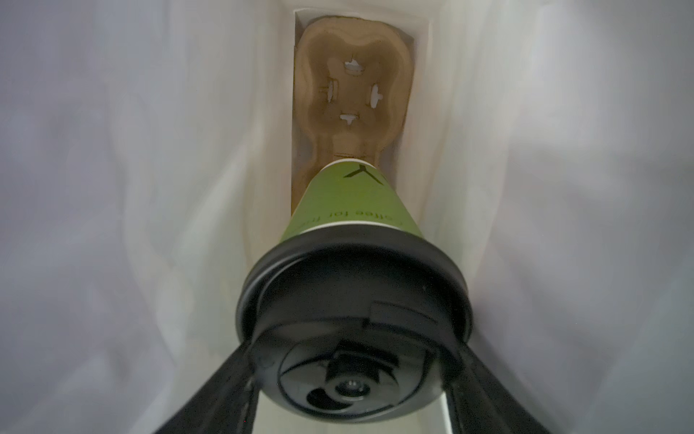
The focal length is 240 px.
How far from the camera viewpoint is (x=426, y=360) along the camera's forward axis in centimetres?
6.7

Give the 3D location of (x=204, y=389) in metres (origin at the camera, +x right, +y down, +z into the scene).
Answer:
(-0.042, 0.049, 0.070)

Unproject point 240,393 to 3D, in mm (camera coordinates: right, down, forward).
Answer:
(-36, 57, 80)

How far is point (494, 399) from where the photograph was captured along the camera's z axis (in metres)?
0.062

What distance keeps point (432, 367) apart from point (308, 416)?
46 millimetres

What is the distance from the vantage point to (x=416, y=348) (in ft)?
0.210

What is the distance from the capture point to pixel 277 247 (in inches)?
2.54

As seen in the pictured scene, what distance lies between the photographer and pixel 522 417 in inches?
2.23

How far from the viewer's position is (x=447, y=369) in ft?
0.230

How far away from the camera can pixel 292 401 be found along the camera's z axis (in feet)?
0.251

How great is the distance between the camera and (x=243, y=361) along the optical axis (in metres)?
0.080

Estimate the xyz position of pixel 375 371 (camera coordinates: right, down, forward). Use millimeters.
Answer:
(7, 43, 69)

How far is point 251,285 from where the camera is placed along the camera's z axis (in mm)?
65
